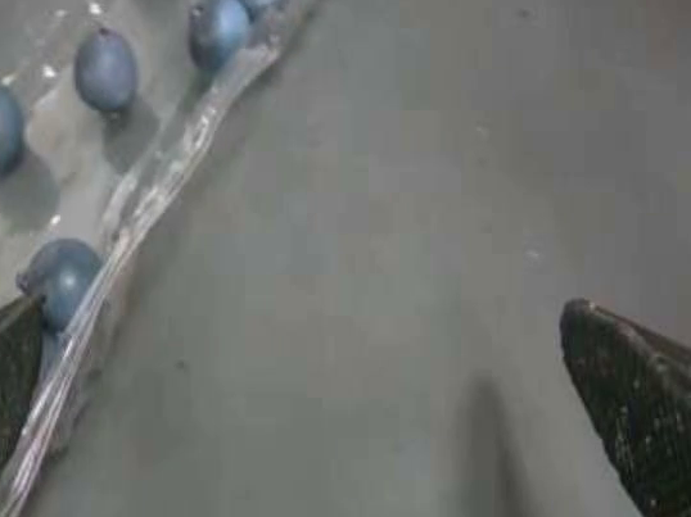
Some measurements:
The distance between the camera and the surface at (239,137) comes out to 7.3 inches.
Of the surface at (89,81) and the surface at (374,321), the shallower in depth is the surface at (374,321).
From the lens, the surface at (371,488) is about 5.3 inches away.
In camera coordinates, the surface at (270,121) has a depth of 7.5 inches.
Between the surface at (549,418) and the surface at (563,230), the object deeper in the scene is the surface at (563,230).
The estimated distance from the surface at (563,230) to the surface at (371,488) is 2.9 inches.
